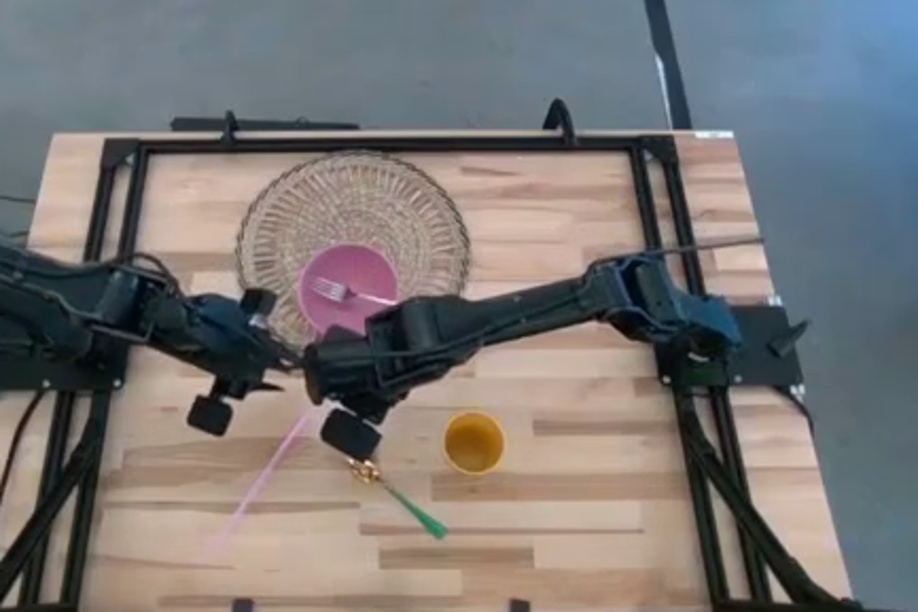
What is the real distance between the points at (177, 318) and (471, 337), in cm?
29.3
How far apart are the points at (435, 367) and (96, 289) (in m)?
0.36
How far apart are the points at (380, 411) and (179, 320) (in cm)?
26.4
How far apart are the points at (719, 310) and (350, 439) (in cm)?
51.7
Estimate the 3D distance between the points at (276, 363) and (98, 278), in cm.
23.5
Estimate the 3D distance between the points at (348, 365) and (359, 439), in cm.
13.8
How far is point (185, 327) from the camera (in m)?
0.68
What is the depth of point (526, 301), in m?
0.66
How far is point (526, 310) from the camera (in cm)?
65.7
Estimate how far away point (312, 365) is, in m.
0.69
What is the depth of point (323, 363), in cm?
66.3
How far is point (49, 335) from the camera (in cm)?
88.4
